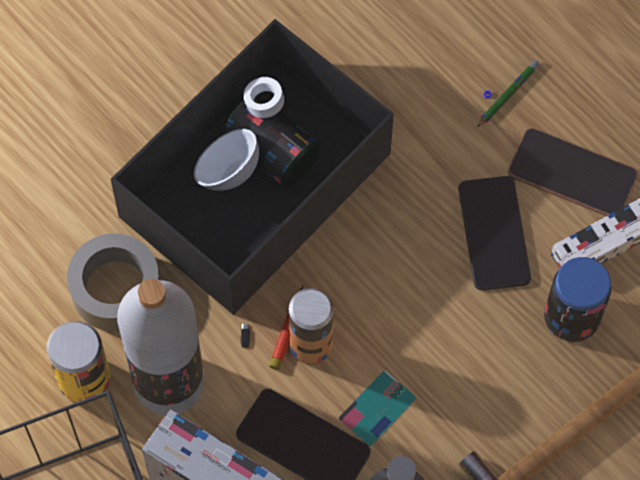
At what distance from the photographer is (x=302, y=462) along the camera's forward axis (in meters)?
2.519

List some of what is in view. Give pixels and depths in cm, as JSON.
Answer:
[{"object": "phone", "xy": [572, 172], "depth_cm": 266.8}, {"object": "card", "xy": [377, 408], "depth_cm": 255.3}]

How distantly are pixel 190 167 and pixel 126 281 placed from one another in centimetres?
17.5

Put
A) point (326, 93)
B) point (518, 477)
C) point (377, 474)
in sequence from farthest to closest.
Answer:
point (326, 93)
point (518, 477)
point (377, 474)

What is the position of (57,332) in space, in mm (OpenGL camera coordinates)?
(-312, -110, -2461)

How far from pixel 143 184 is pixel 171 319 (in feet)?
1.180

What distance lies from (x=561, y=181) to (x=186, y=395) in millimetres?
564

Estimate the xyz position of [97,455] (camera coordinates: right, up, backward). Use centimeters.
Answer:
(-27.2, -26.3, -252.9)

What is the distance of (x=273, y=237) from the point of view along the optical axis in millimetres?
2515

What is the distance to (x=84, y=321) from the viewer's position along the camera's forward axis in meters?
2.596

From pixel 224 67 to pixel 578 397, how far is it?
2.093 feet

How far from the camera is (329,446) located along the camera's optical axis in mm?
2526

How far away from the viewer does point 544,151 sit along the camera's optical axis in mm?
2679

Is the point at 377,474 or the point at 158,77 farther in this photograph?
the point at 158,77

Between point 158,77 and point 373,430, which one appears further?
point 158,77

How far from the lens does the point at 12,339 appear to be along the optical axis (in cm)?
258.6

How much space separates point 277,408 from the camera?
2.545 meters

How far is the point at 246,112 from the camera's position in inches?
103.25
